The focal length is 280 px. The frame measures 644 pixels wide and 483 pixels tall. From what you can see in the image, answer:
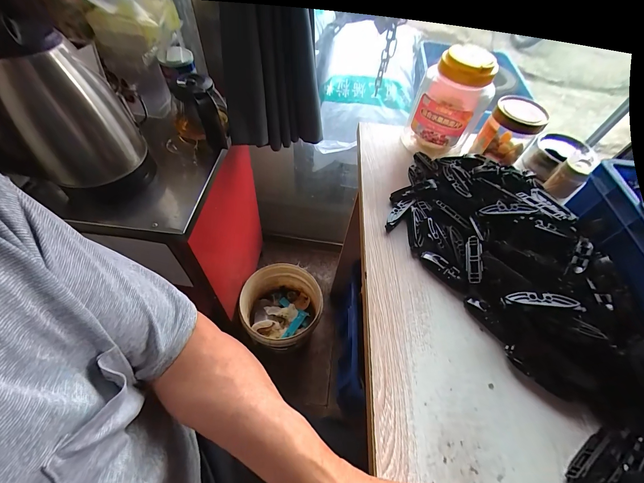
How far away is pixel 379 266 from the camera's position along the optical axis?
0.401 m

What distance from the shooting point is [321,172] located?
3.676ft

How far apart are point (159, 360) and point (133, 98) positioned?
0.516m

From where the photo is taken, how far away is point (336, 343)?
1.007m

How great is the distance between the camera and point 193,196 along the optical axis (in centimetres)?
60.4

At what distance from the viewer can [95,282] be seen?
8.86 inches

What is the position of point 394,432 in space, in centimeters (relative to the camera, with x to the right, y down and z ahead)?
(7.4, 19.7, 29.0)

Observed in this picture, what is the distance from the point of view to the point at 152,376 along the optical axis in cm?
29.2

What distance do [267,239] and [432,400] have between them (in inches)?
40.63

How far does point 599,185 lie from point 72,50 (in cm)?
70.3

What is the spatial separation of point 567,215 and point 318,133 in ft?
1.564

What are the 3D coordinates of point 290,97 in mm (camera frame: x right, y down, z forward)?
(-55, -253, 494)

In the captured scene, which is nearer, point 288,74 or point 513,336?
point 513,336

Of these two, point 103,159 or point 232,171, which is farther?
point 232,171

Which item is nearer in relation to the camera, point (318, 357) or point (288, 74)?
point (288, 74)

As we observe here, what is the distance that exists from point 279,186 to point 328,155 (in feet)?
0.888

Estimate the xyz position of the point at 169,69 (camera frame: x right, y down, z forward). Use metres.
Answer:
(-0.276, -0.311, 0.509)

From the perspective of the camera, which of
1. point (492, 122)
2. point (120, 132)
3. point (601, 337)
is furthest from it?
point (492, 122)

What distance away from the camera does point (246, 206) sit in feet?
2.845

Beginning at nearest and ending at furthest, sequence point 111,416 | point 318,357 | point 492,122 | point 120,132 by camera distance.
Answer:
point 111,416 < point 120,132 < point 492,122 < point 318,357

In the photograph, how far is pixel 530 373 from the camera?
332 millimetres

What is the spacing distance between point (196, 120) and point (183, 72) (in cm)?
8.6

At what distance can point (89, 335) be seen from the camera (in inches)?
8.57
